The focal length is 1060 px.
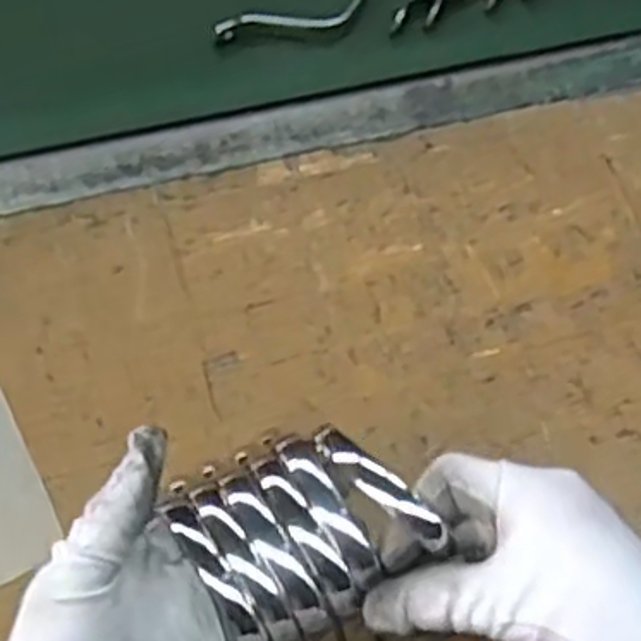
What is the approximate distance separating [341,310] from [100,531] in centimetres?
21.2

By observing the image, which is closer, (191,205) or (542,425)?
(542,425)

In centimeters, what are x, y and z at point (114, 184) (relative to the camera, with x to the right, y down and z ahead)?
(-11.0, -7.2, 56.6)

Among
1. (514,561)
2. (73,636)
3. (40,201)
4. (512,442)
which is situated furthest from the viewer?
(40,201)

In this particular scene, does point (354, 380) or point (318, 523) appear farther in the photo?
point (354, 380)

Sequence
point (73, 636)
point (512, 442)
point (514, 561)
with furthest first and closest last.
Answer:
point (512, 442), point (514, 561), point (73, 636)

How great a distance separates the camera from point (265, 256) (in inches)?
21.55

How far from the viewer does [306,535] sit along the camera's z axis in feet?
1.329

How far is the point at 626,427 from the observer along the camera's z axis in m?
0.507

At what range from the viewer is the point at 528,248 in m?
0.558

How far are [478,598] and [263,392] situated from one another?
16.9 cm

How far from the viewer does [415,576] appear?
0.388 m

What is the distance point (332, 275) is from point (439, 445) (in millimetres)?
105

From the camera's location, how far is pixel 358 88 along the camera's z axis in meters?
0.611

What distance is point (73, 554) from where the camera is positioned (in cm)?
35.1

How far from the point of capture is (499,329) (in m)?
0.532

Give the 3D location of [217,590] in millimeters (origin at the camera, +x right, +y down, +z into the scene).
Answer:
(-38, 100, 391)

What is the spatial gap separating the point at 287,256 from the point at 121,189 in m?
0.098

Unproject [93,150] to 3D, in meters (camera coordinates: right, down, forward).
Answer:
(-0.123, -0.092, 0.577)

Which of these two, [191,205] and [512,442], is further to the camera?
[191,205]

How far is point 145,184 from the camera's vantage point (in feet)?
1.861

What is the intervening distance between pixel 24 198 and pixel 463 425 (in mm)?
257

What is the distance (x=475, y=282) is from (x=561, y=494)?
0.604 ft
